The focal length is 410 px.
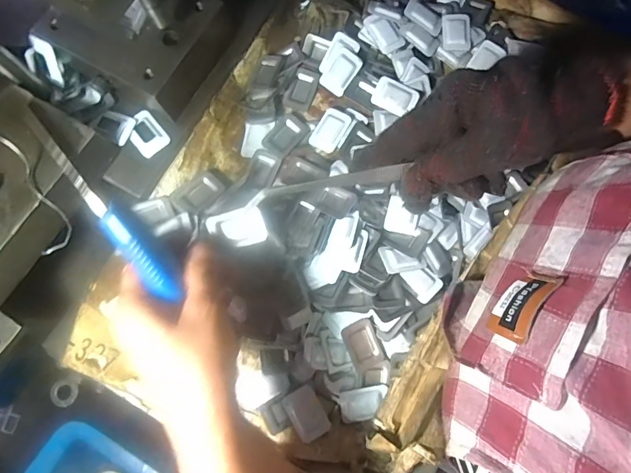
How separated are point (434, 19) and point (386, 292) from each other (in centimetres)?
26.9

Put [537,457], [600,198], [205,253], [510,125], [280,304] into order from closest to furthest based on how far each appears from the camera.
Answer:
[537,457] → [600,198] → [510,125] → [205,253] → [280,304]

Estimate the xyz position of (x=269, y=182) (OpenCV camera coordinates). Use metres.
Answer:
(-0.041, -0.050, 0.372)

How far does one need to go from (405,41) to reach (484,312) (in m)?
0.265

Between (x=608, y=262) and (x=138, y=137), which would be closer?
(x=608, y=262)

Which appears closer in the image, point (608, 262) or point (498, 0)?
point (608, 262)

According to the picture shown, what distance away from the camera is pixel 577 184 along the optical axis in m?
0.252

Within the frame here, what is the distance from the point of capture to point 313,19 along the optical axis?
1.228ft

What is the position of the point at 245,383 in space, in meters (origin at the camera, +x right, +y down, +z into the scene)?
(-0.057, 0.120, 0.337)

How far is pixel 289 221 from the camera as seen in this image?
13.41 inches

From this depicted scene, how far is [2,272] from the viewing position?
1.016 feet

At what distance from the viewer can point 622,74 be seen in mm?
258

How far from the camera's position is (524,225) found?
277 mm

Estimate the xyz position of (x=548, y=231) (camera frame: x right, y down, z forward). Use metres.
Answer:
(0.148, -0.003, 0.251)

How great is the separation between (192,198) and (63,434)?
0.919 ft

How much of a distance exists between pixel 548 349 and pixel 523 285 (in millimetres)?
43

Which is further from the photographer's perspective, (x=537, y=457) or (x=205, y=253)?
(x=205, y=253)

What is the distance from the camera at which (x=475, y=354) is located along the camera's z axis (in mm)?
251

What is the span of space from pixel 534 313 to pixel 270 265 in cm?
19.6

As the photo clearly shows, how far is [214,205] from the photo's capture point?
357mm

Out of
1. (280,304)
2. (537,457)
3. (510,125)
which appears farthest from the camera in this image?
(280,304)

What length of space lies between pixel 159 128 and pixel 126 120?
2.9 centimetres

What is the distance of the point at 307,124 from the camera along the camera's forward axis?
379 millimetres
